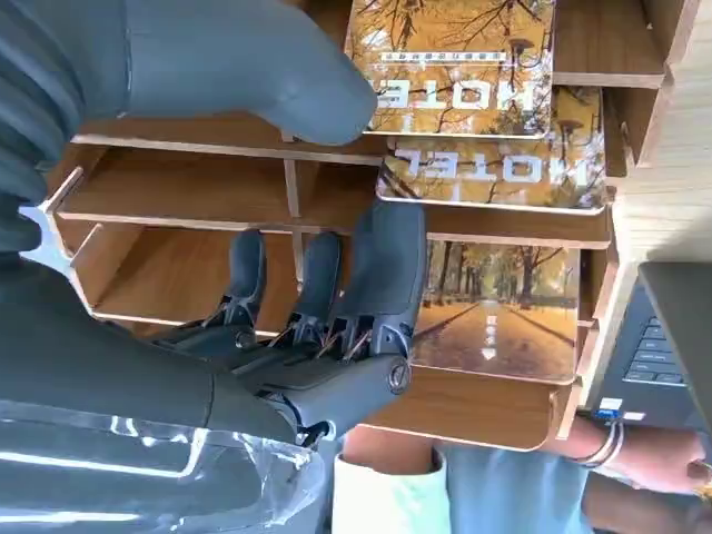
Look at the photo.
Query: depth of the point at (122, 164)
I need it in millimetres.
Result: 209 mm
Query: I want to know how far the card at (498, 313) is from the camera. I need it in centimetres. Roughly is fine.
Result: 16 cm
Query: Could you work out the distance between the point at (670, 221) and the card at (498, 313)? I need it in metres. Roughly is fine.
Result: 0.17 m
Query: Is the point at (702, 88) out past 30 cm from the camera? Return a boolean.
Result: false
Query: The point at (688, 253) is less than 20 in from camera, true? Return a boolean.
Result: true
